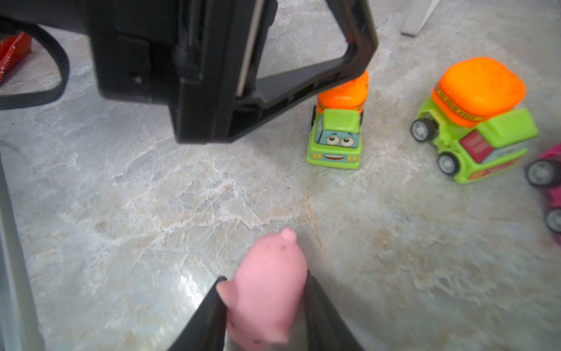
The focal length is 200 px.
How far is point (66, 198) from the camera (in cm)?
14.7
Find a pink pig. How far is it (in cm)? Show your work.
Pixel: (261, 295)
Opposite edges: (225, 304), (306, 279)
Span in the image = sqrt((306 - 225)^2 + (304 - 279)^2) = 85 px
Actual span: about 3.4 cm
Distance = focal length * actual span / span in the image = 200 * 3.4 / 85 = 8.0 cm
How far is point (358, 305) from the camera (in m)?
0.093
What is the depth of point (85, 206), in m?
0.141
